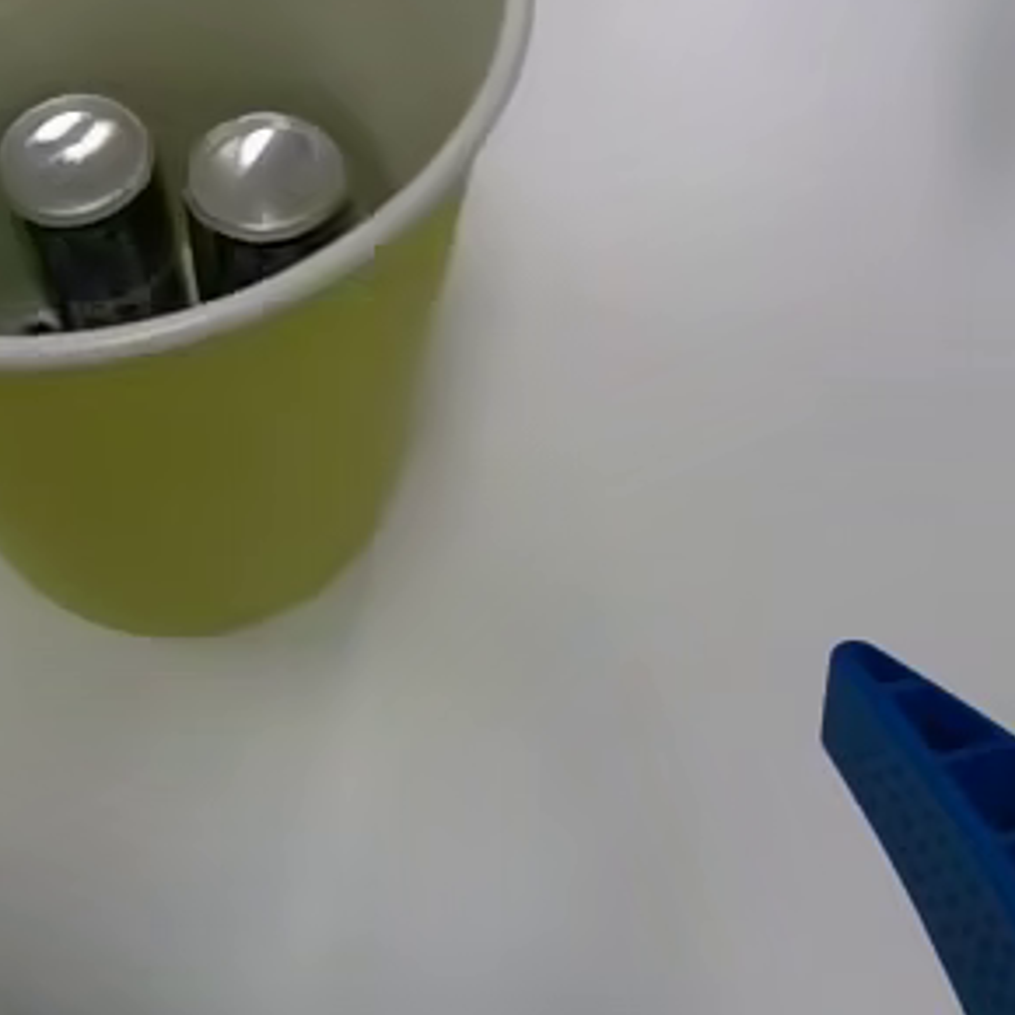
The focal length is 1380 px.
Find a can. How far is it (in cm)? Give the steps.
Pixel: (89, 187)
Edges: (27, 232), (160, 187)
Size in pixels = sqrt((160 - 27)^2 + (232 - 187)^2) = 140 px
True size: about 4.0 cm
Depth = focal length * true size / size in pixels = 1380 * 4.0 / 140 = 39.4 cm
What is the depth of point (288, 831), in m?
0.43
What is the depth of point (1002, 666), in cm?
44.5
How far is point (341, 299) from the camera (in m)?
0.28
